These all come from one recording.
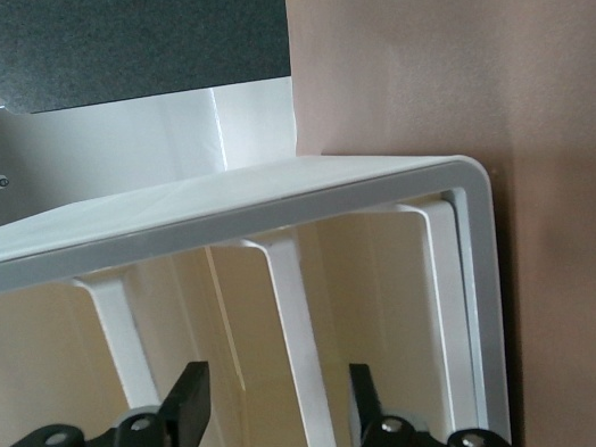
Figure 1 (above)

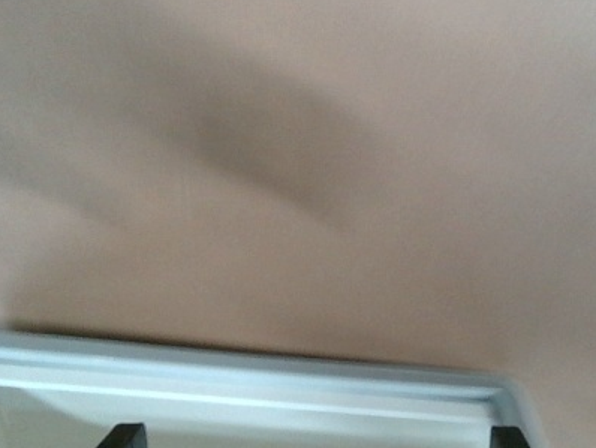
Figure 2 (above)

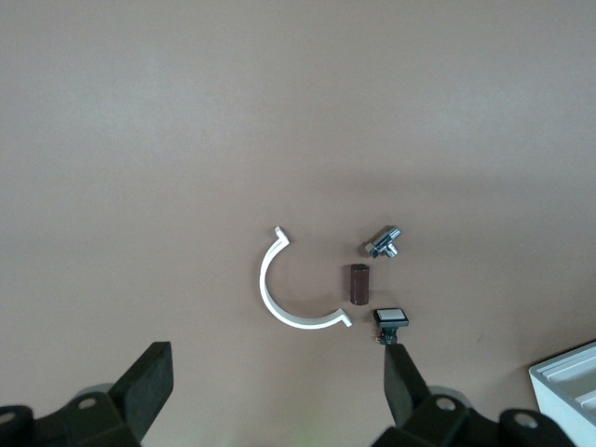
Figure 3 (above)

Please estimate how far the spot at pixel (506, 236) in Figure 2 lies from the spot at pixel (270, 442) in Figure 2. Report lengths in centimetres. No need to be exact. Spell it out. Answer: sixteen centimetres
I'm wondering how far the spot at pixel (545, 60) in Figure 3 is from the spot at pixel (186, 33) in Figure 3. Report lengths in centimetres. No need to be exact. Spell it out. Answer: fifty-two centimetres
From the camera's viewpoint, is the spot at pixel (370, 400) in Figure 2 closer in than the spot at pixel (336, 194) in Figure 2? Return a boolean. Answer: false
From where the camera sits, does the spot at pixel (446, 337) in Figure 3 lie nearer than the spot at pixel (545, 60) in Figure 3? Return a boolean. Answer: false
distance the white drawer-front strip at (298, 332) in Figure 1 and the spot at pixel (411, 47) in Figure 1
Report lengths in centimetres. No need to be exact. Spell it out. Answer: sixteen centimetres
